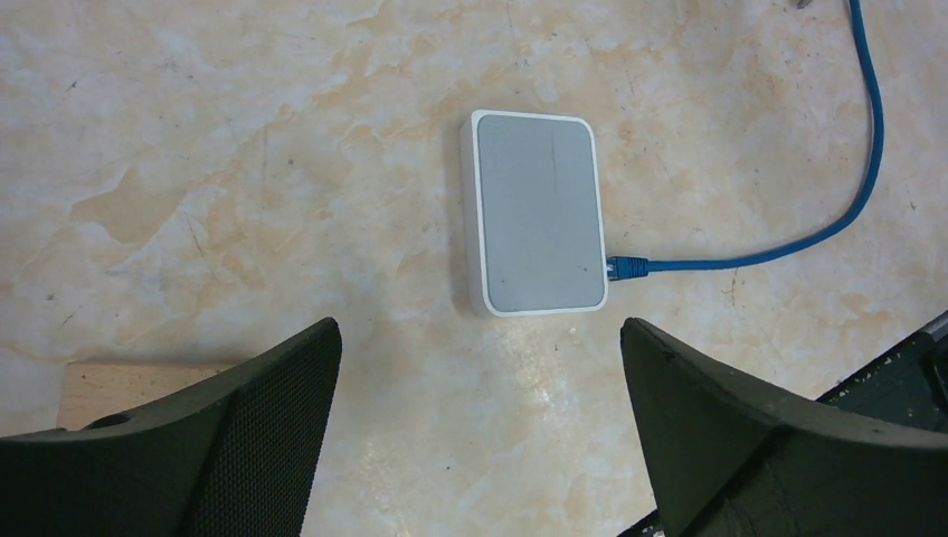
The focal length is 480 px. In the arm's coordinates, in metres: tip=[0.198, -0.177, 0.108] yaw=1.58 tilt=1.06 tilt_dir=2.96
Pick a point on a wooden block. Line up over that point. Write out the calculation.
Wooden block: at (123, 379)
Going straight down, the gripper lands at: (419, 337)
Error right in the image ≈ -0.120 m
Error up in the image ≈ -0.017 m
Image right, in the arm's axes = (cos(yaw), sin(yaw)) = (cos(1.58), sin(1.58)) = (-0.009, 1.000)
Image up, in the arm's axes = (-sin(yaw), cos(yaw)) = (-1.000, -0.009)
Move = error right × image right + error up × image up = -0.120 × (-0.009, 1.000) + (-0.017) × (-1.000, -0.009) = (0.018, -0.120) m
Goal = tip + move = (0.198, -0.177) + (0.018, -0.120) = (0.216, -0.297) m
Length of the move = √(0.018² + (-0.120)²) = 0.121 m
Lined up before moving (within 0.02 m)? 0.121 ≥ 0.02, so no
